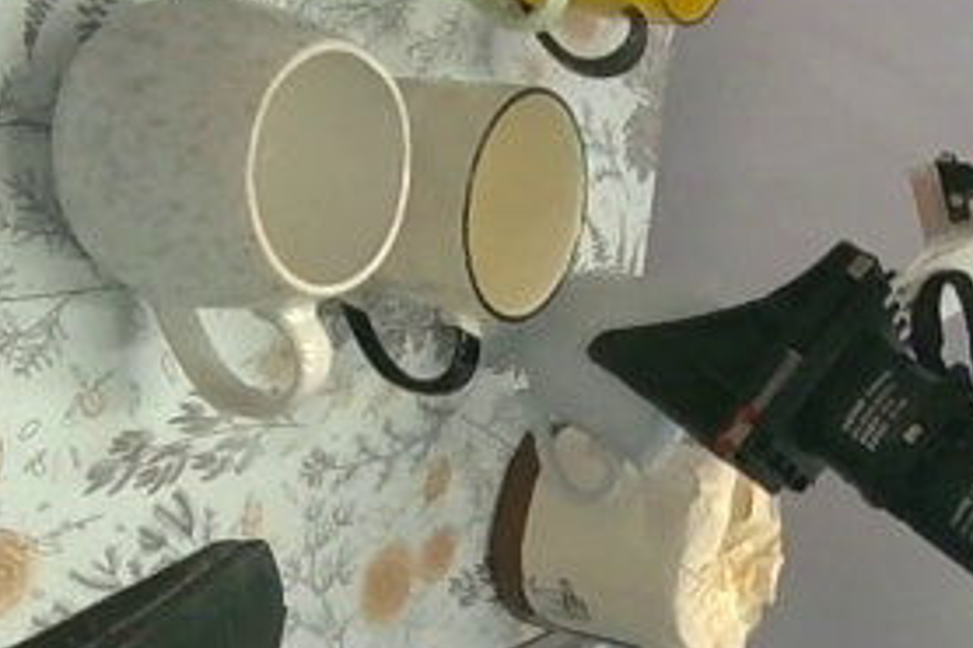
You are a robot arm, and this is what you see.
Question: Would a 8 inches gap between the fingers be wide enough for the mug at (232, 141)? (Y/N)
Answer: Y

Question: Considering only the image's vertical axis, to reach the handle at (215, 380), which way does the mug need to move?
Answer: Down

